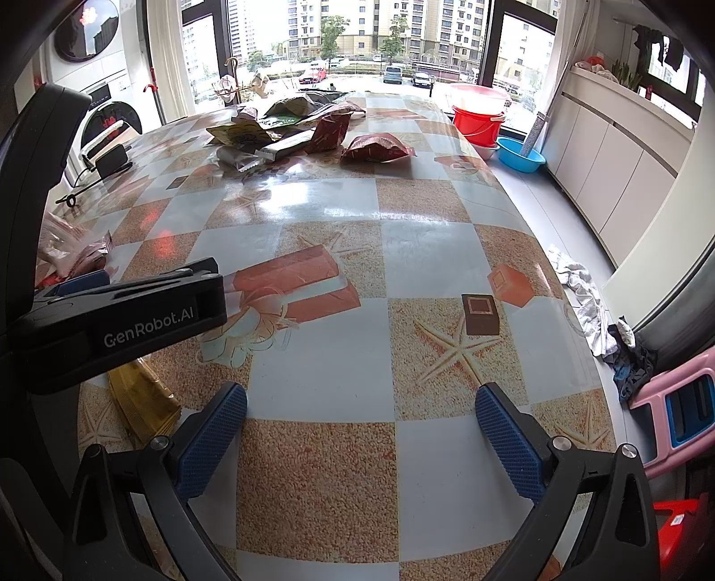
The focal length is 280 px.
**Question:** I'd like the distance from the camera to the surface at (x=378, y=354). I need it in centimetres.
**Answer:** The camera is 12.5 cm from the surface at (x=378, y=354).

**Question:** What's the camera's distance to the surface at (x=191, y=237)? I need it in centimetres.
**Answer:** Maybe 17.3 cm.

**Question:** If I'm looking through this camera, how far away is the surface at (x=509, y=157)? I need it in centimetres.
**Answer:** Roughly 135.3 cm.

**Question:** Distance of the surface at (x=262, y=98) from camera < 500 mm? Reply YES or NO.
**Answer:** NO

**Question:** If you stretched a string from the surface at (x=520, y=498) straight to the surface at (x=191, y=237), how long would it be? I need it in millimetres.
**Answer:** Somewhere around 253 mm.

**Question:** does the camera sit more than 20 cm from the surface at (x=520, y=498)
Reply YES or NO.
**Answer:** NO

